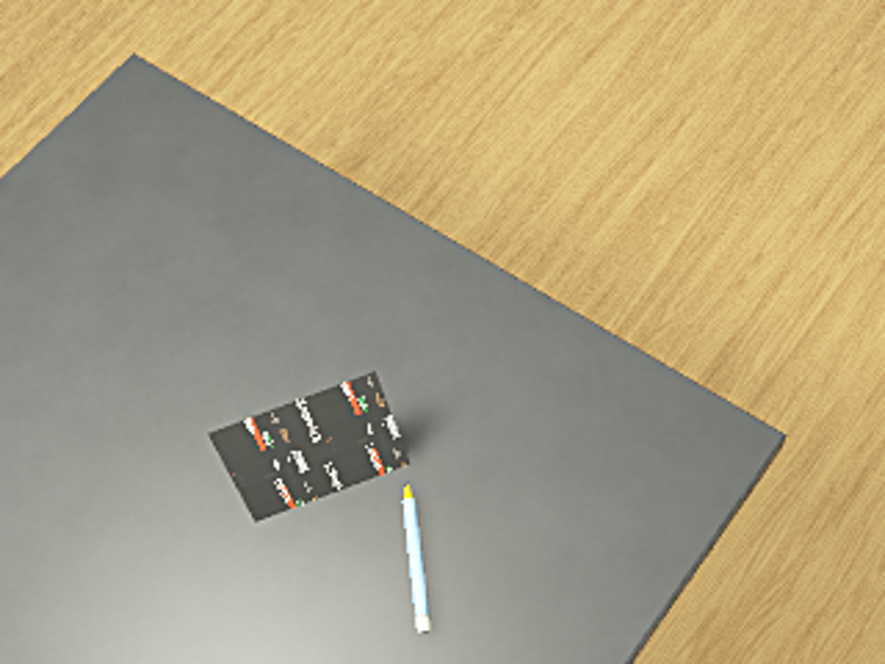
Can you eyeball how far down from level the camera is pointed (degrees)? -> Approximately 60°
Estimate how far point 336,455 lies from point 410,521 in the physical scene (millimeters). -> Approximately 79 millimeters
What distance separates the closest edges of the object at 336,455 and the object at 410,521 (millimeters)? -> Approximately 17 millimeters
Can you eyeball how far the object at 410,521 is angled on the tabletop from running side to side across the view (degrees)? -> Approximately 83°
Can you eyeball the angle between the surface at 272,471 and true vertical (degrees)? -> Approximately 19°
